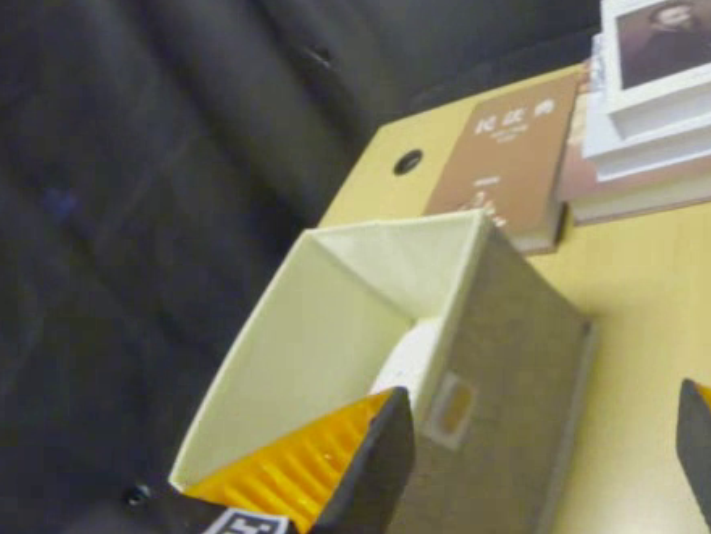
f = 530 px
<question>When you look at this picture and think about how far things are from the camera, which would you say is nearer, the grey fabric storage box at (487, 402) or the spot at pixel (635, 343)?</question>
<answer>grey fabric storage box at (487, 402)</answer>
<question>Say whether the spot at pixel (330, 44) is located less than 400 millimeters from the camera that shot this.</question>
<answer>No.</answer>
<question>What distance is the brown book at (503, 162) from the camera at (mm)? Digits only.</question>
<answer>550</answer>
